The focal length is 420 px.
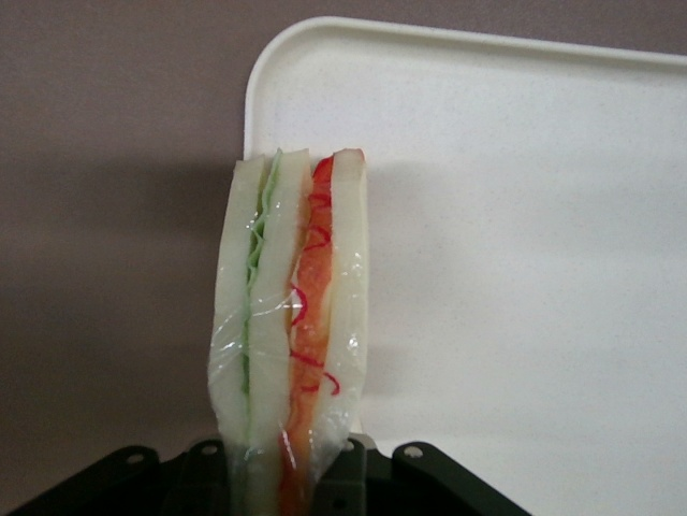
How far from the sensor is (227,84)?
18.1 cm

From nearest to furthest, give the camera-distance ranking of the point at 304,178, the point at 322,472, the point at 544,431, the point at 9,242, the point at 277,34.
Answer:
the point at 322,472
the point at 304,178
the point at 277,34
the point at 9,242
the point at 544,431

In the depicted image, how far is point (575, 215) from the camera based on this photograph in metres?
0.19

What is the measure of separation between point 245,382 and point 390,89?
0.14m

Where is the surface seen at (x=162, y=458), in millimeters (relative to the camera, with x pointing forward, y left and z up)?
(235, 104, -111)

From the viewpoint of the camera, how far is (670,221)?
7.65 inches

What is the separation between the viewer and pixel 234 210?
12.7cm

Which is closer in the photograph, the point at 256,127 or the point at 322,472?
the point at 322,472

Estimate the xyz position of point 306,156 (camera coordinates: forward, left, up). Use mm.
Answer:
(135, 13, 35)

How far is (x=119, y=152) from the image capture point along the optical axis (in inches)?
7.45

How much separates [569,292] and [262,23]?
0.19 meters

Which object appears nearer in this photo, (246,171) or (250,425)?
(250,425)

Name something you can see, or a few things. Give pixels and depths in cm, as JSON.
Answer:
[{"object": "wrapped sandwich", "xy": [291, 333], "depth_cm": 10.9}, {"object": "tray", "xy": [516, 215], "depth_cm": 19.4}]

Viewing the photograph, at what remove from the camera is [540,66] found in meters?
0.18

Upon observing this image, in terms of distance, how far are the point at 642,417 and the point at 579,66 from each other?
7.22 inches

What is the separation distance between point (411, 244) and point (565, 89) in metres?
0.09

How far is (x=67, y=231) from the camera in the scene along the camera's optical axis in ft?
0.65

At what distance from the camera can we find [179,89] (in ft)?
0.60
